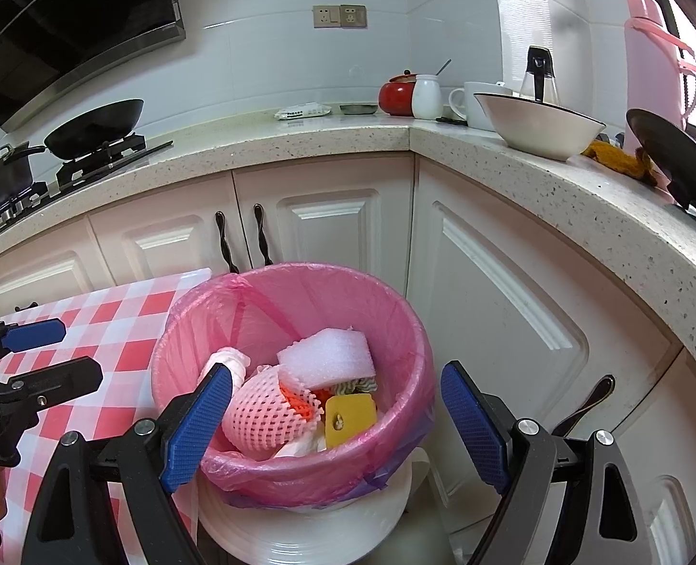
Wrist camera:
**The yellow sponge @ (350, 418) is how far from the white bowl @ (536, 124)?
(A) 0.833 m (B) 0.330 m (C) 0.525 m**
(B)

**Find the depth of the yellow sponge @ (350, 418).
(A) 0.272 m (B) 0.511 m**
(A)

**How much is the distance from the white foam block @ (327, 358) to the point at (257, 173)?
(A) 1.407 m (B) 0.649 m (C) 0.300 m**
(C)

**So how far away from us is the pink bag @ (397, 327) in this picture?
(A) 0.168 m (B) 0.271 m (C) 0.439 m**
(B)

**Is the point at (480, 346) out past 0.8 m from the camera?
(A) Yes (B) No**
(B)

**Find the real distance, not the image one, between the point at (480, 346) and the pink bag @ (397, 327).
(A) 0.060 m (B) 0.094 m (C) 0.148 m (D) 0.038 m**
(C)

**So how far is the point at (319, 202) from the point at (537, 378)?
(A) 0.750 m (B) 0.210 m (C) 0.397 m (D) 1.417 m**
(C)

